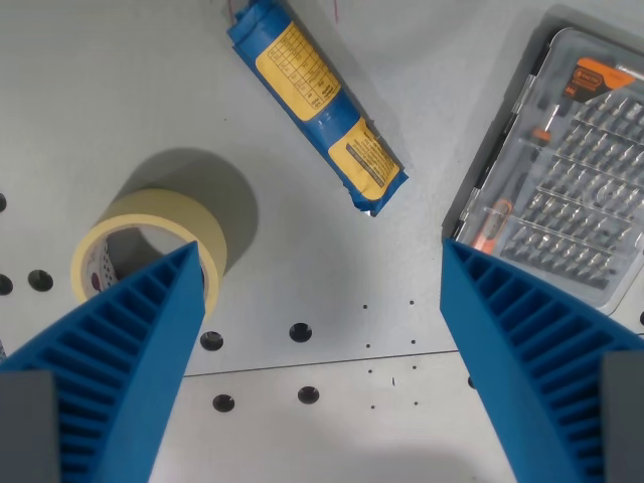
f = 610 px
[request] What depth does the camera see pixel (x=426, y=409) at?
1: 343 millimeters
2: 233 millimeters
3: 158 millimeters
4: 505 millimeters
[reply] 4: 505 millimeters
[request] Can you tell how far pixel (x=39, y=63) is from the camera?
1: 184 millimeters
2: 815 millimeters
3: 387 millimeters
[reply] 3: 387 millimeters
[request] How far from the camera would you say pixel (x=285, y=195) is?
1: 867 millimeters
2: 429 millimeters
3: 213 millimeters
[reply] 2: 429 millimeters
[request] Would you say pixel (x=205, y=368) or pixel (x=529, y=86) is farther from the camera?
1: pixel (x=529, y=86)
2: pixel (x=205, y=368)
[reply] 2: pixel (x=205, y=368)
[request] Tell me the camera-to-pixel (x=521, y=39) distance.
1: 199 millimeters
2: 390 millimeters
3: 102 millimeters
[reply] 2: 390 millimeters
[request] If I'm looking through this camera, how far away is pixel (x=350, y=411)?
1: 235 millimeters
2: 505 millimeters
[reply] 2: 505 millimeters
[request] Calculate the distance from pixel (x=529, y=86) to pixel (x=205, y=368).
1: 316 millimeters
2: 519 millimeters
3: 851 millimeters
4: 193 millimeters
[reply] 1: 316 millimeters
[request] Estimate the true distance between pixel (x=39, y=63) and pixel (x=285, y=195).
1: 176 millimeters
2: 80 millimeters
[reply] 1: 176 millimeters
